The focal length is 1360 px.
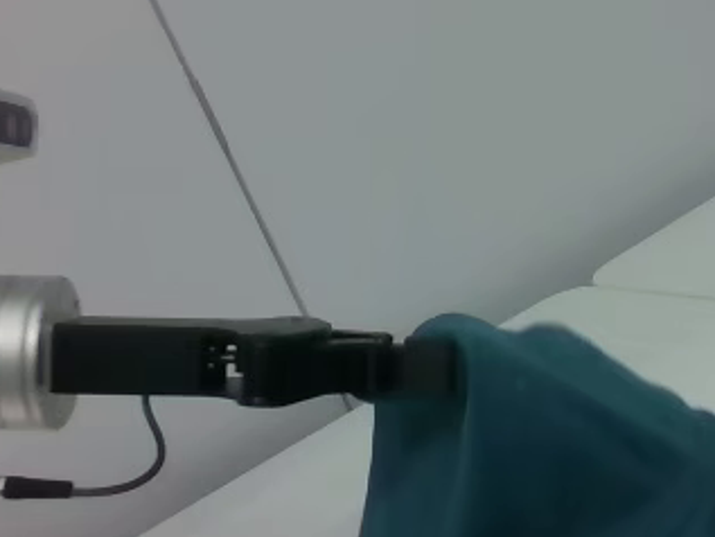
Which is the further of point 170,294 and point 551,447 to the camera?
point 170,294

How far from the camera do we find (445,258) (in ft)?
3.056

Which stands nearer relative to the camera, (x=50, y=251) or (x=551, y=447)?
(x=551, y=447)

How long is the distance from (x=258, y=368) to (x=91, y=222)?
403 mm

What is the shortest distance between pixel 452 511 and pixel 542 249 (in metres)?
0.481

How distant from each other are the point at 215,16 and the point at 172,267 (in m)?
0.158

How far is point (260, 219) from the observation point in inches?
35.01

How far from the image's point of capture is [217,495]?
0.835 meters

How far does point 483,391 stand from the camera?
0.482 metres

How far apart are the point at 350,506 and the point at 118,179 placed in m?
0.265

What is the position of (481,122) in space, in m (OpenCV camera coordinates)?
(0.084, -0.099, 0.925)

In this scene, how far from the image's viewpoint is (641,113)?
962 mm

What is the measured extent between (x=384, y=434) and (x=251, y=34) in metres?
0.416

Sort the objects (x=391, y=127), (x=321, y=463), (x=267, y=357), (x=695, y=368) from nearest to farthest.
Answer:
(x=267, y=357) < (x=695, y=368) < (x=321, y=463) < (x=391, y=127)

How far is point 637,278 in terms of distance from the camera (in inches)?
33.63

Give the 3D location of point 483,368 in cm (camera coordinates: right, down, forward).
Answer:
(4.4, 3.6, 48.0)

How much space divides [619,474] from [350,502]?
9.99 inches

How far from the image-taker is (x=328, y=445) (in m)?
0.827

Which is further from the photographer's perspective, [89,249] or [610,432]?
[89,249]

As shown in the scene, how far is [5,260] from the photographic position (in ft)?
2.745

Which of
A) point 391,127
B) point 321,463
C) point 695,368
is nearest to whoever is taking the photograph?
point 695,368

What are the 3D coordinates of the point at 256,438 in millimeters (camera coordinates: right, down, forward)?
(-66, 111, 904)

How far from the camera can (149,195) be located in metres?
0.862
